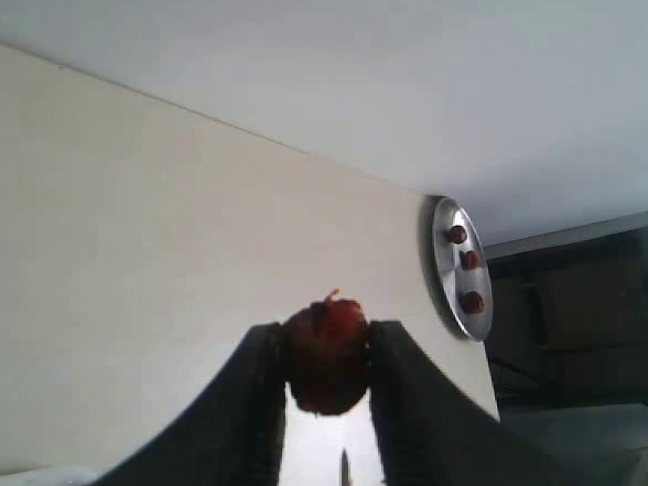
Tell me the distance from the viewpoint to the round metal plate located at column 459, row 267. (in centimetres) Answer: about 78.8 centimetres
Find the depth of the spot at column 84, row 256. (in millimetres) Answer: about 290 millimetres
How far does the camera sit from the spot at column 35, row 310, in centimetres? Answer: about 26.2 centimetres
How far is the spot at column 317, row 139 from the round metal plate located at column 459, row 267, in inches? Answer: about 15.1 inches
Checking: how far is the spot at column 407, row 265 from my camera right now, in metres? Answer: about 0.643 metres
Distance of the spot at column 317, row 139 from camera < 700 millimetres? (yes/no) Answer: yes
